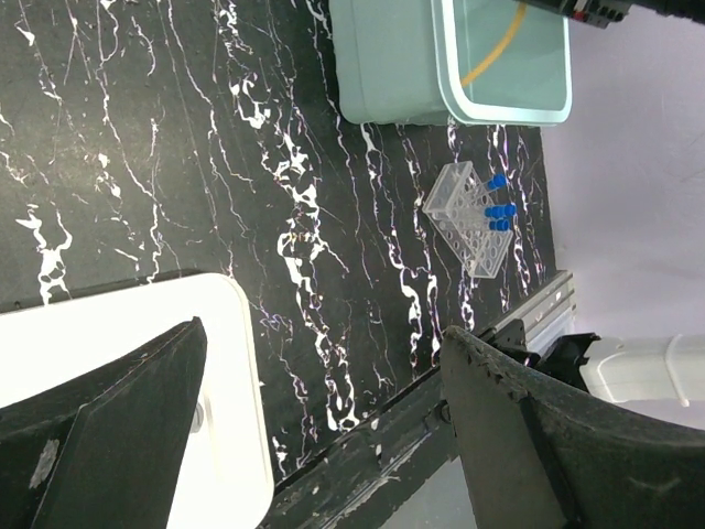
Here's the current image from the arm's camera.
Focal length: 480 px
The teal bin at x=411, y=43 — how far ahead of the fingertips along the approach axis (centimetres)? Just the number.
28.7
Looking at the image, is the teal bin situated on the gripper's left or right?
right
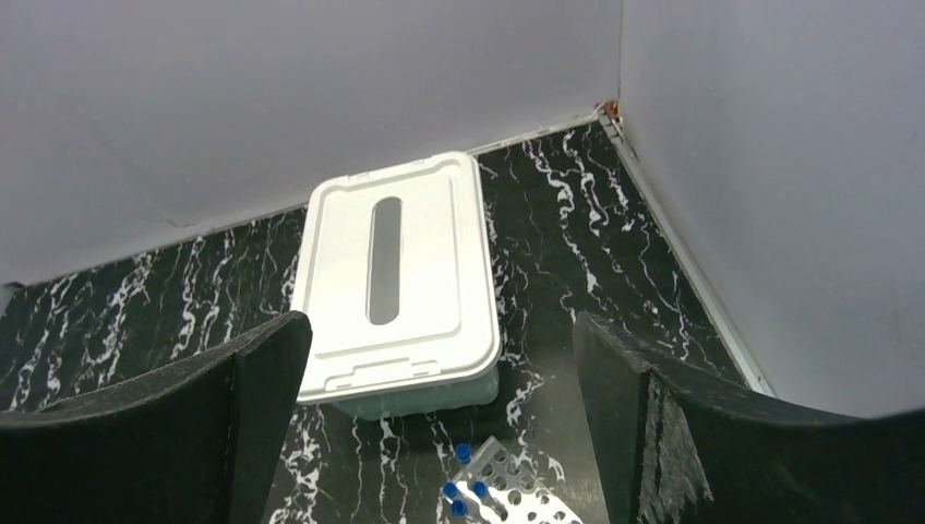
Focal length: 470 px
The white lid — how far ahead of the fingertips along the approach axis (centimetres)? Just the number.
25.4
Looking at the image, is the white lid situated on the gripper's left or right?
left
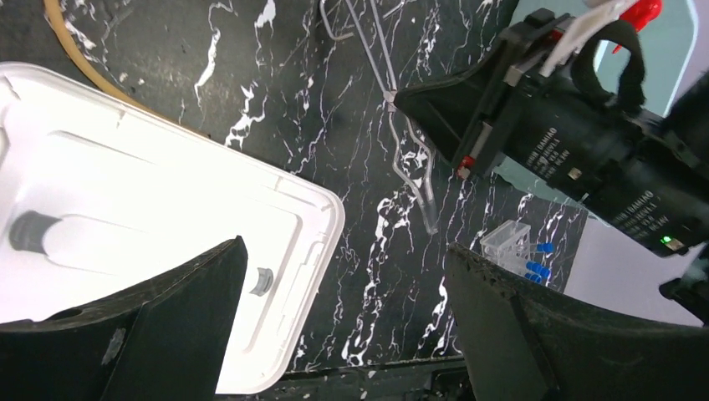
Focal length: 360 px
The lid at x=119, y=185 — how far ahead of the fingertips along the approach axis (centimetres)? Just the number.
10.3
Looking at the image, is the lid at x=119, y=185 situated on the gripper's left or right?
left
